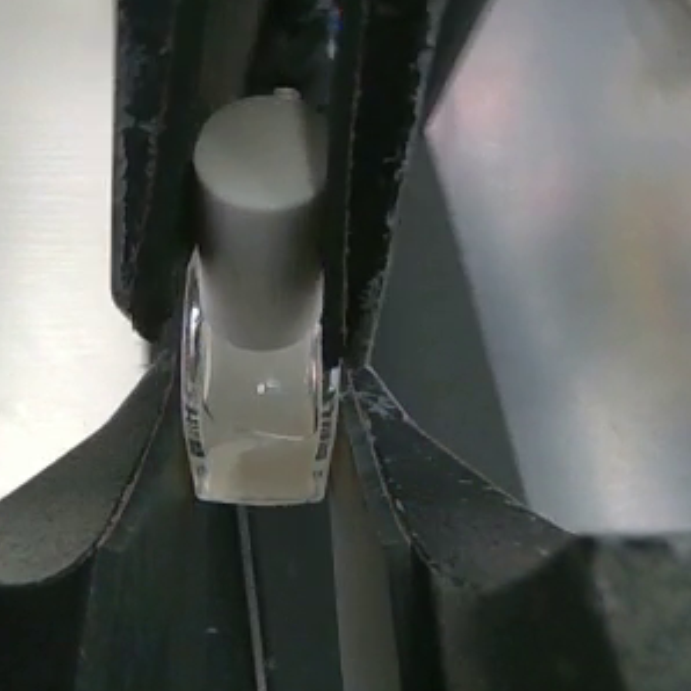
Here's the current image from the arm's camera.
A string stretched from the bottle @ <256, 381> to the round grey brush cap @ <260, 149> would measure 3.4 centimetres.
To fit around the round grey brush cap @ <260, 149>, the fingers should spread 1.3 centimetres.
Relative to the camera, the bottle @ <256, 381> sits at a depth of 11.6 centimetres.
